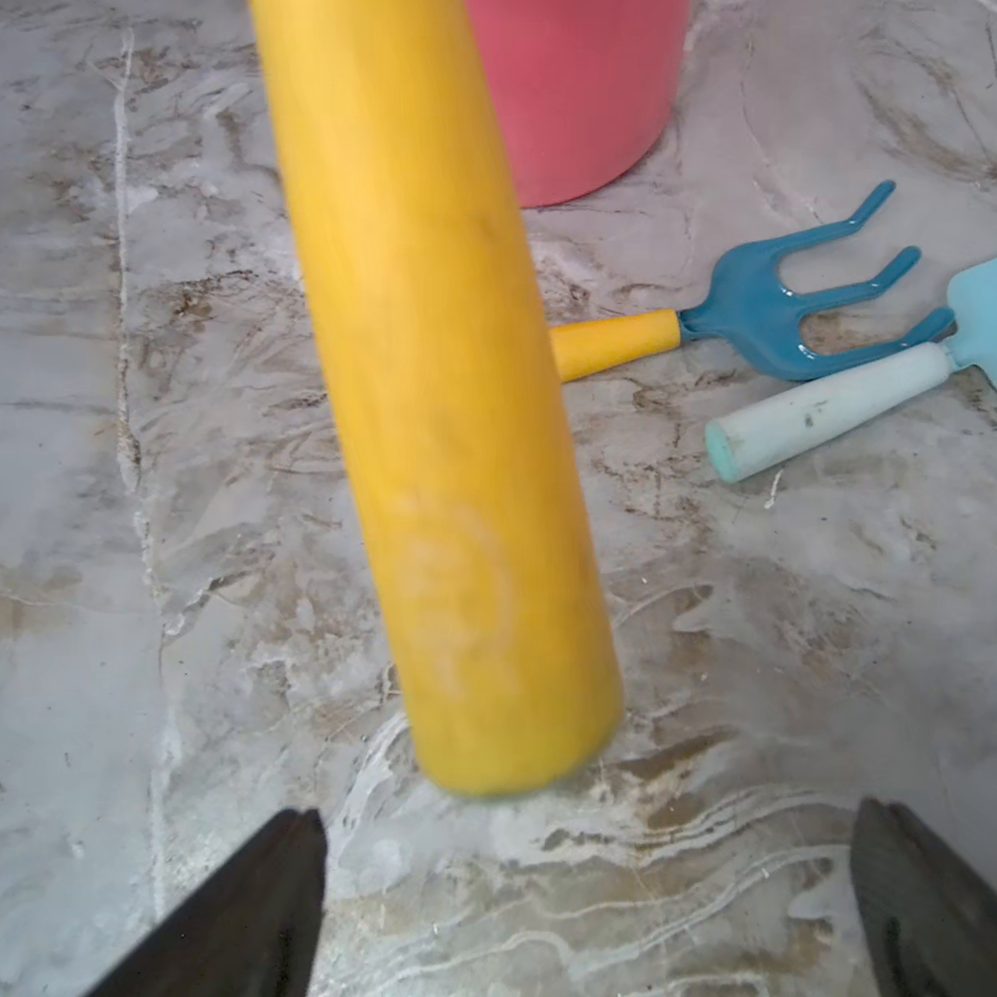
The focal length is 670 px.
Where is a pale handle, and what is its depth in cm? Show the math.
Pixel: (765, 432)
Opposite edges: (711, 457), (948, 357)
Size in the image = sqrt((948 - 711)^2 + (457 - 357)^2) = 257 px
Physical size ≈ 10.7 cm
Depth = focal length * physical size / size in the image = 670 * 10.7 / 257 = 27.9 cm
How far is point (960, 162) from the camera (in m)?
0.335
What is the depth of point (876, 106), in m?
0.352
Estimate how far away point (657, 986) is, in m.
0.220
